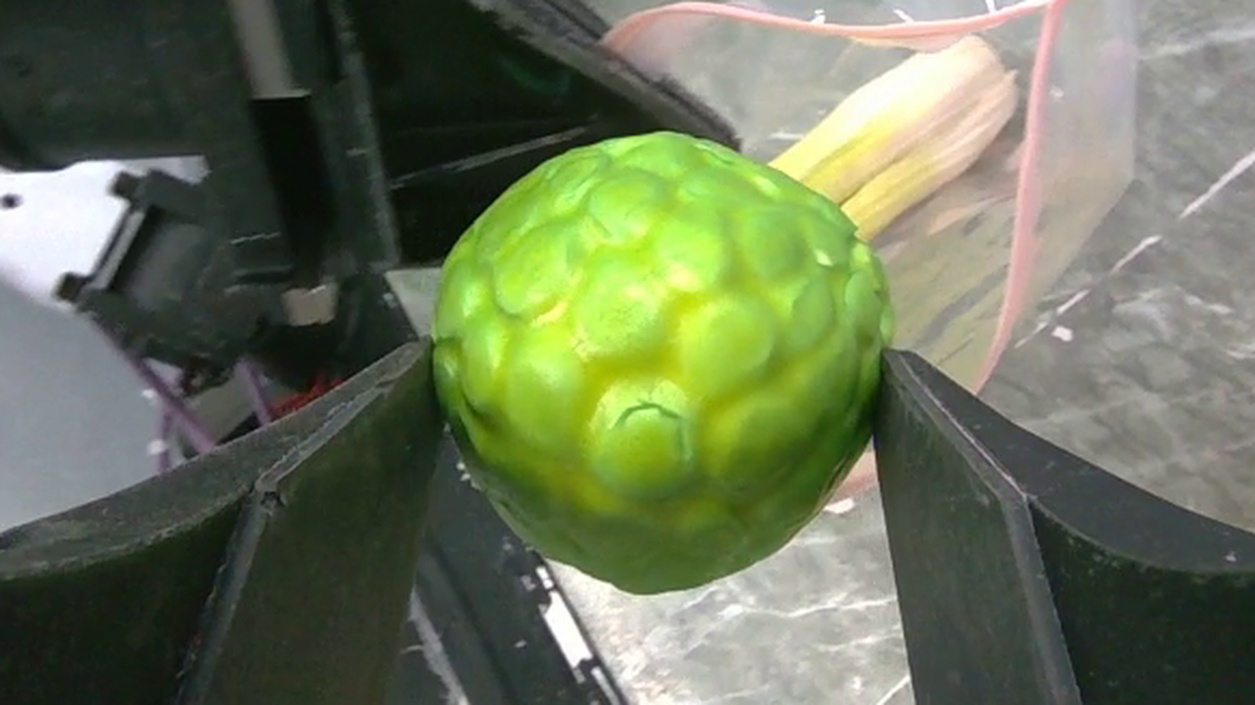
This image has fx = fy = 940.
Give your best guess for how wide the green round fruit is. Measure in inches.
2.6 in

